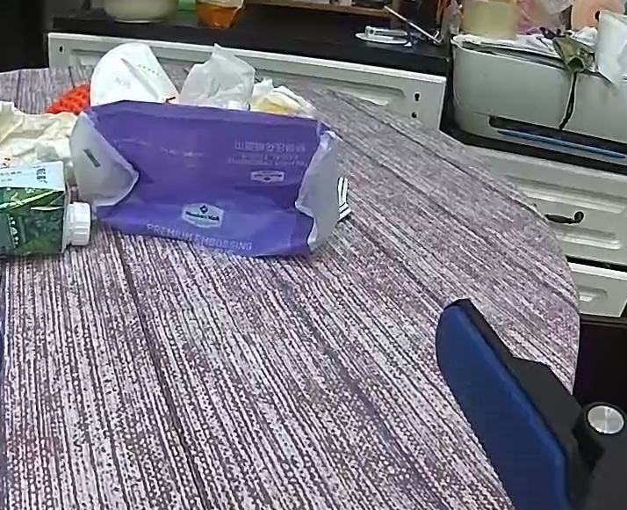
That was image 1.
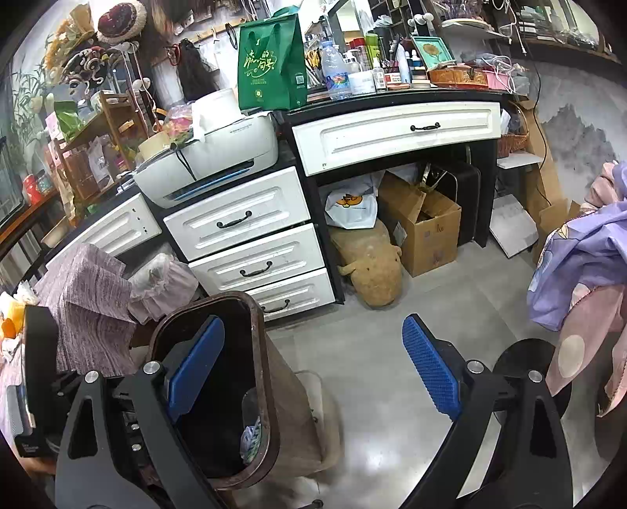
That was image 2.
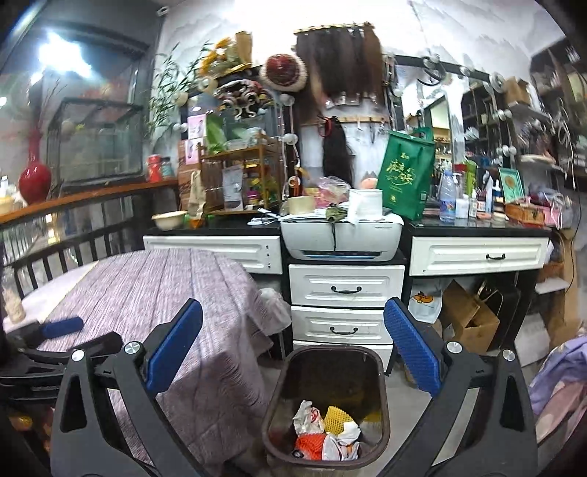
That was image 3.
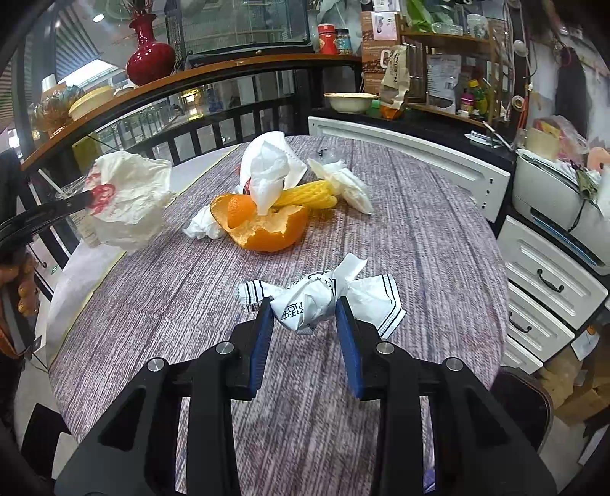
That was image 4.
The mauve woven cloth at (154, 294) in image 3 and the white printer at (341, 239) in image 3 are 57.0cm apart.
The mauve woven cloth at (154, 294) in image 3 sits 42.0cm from the camera.
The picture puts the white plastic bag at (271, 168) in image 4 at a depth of 22.8cm.
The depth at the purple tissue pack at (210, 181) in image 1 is 33.6cm.
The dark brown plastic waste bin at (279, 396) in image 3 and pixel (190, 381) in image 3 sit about 20.5cm from each other.
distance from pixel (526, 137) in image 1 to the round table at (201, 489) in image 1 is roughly 81.3cm
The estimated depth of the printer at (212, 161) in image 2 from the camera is 53.4cm.
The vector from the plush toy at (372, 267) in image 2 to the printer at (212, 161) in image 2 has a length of 61.5cm.
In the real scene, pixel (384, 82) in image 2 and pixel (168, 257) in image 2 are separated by 93.9cm, point to point.
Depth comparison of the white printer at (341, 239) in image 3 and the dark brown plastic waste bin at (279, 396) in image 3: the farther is the white printer.
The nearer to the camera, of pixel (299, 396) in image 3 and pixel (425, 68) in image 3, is pixel (299, 396) in image 3.
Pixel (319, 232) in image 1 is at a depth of 34.3cm.
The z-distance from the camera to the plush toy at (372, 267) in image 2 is 82.9cm.
